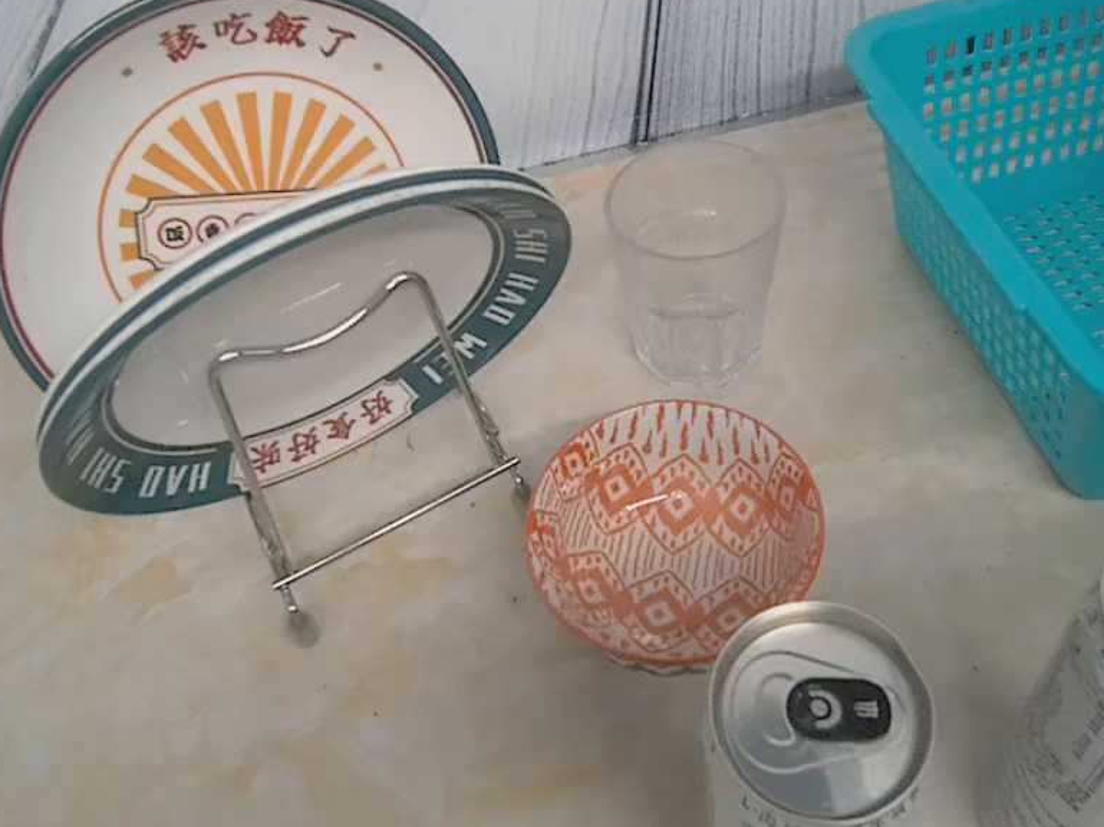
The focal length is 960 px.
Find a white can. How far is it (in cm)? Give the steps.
Position in the image: (819, 699)
Opposite edges: (708, 790), (916, 790)
Apparent size = 916 − 708 = 208 px
Real size ≈ 4.8 cm
Depth = focal length × real size / apparent size = 960 × 4.8 / 208 = 22.2 cm
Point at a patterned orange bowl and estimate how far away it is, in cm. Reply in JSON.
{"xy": [675, 514], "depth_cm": 41.8}
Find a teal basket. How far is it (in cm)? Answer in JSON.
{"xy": [1077, 101], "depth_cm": 51.7}
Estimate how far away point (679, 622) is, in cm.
39.2
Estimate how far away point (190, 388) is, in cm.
34.8
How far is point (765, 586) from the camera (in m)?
0.39
